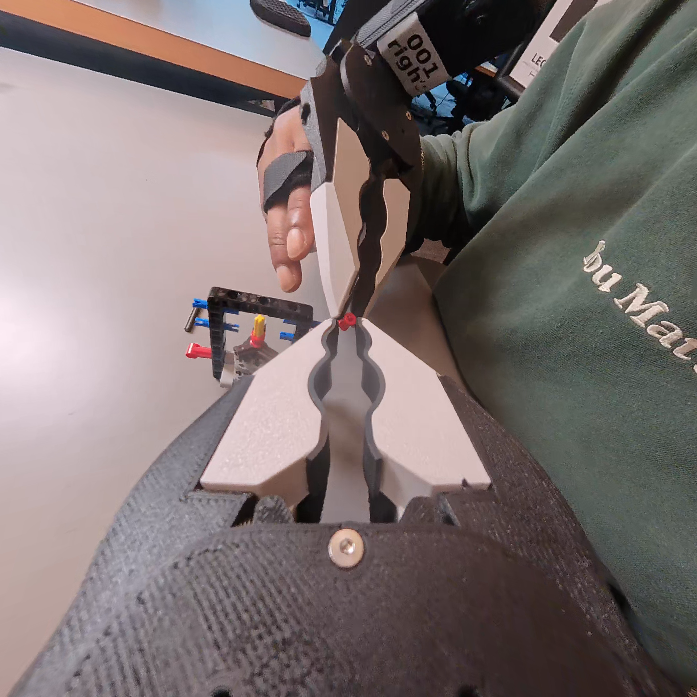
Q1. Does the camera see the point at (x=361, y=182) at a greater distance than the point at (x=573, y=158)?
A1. no

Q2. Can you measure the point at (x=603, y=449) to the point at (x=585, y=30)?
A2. approximately 342 mm

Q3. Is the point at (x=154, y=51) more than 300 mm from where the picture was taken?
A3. yes

